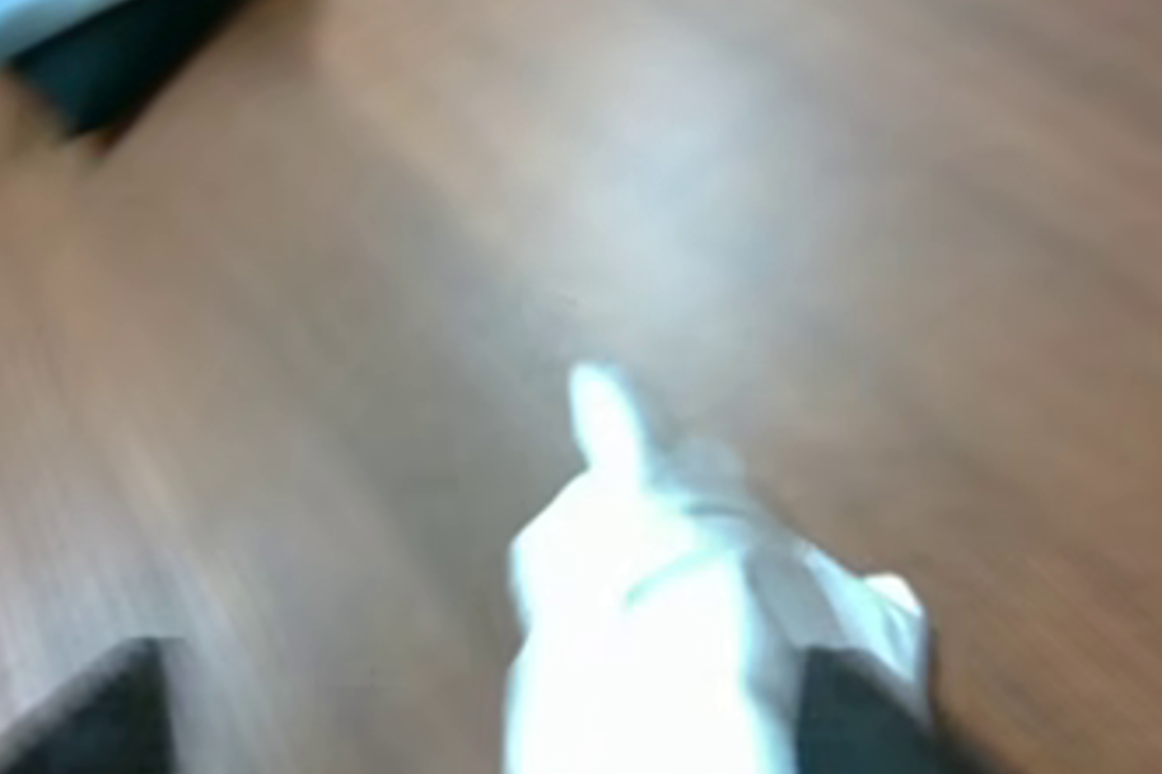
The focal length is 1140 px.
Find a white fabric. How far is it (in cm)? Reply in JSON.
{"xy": [680, 600], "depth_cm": 26.9}
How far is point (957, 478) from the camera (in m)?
0.29
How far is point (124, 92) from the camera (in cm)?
47.5
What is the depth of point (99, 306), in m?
0.44
